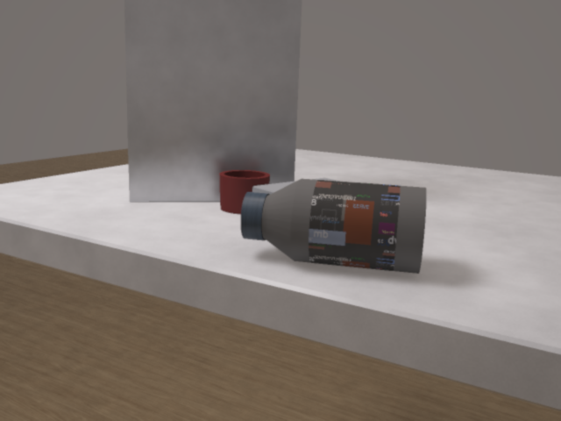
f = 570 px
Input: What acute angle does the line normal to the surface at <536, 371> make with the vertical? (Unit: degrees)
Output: 90
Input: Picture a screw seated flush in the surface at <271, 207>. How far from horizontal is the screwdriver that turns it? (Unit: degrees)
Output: 30
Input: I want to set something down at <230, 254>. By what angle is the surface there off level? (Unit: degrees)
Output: 0
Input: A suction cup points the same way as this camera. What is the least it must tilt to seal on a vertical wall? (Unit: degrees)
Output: 13
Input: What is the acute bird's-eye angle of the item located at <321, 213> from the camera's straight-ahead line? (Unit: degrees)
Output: 79
